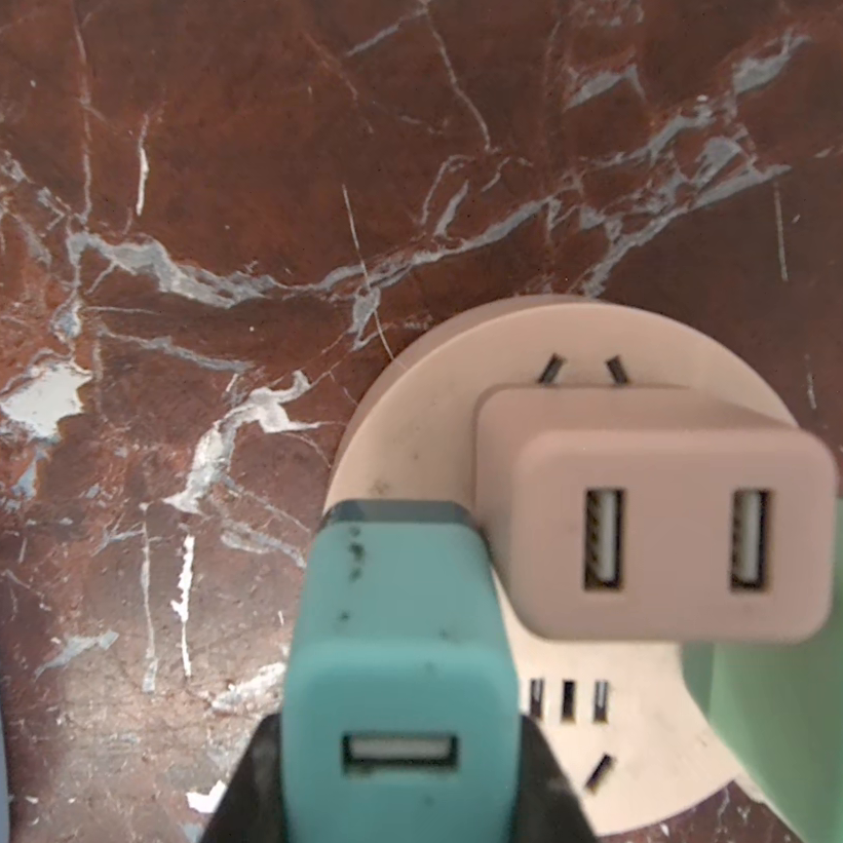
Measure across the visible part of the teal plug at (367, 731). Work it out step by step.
Actual span ≈ 2.6 cm
Opposite edges: (280, 731), (520, 731)
Span in pixels = 520 - 280 = 240 px
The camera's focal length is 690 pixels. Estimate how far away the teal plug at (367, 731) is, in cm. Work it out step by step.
Depth = focal length · actual span / span in pixels = 690 · 2.6 / 240 = 7.5 cm
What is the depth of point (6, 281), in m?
0.158
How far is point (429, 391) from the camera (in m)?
0.130
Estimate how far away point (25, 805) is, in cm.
17.1
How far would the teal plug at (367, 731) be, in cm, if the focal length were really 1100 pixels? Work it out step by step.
Depth = focal length · actual span / span in pixels = 1100 · 2.6 / 240 = 11.9 cm
